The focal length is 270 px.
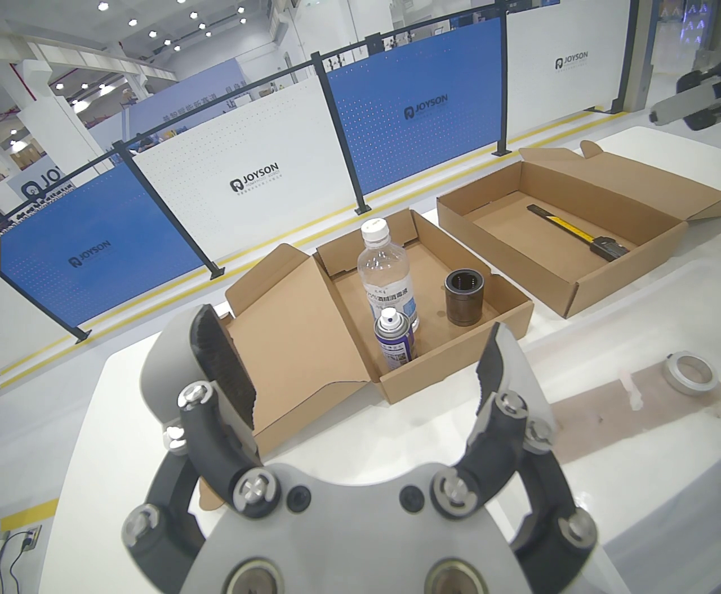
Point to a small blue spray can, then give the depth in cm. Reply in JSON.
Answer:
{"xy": [395, 338], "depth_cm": 30.4}

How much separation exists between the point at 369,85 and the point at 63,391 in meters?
3.34

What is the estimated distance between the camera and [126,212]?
199.7 centimetres

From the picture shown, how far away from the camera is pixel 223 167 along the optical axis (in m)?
2.03

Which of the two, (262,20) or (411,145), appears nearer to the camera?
(411,145)

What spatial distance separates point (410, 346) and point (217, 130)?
229.3 centimetres

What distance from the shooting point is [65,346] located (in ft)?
7.91

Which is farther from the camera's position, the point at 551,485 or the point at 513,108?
the point at 513,108

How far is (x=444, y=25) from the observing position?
2.04 meters

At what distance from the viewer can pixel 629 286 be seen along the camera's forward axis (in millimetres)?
365

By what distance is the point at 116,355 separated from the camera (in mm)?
599

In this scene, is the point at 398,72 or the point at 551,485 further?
the point at 398,72

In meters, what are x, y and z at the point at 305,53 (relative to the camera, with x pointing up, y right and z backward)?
(2.294, -0.441, -2.306)

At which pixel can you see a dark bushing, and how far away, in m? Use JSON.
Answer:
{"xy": [464, 294], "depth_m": 0.349}

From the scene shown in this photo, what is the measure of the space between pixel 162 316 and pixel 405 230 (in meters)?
2.39

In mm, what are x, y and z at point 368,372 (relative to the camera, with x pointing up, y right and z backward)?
(-76, 16, -315)

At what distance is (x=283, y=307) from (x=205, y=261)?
233.6 cm

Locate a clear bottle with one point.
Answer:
(382, 271)

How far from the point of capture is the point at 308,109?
76.42 inches

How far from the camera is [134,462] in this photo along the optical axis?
0.40m
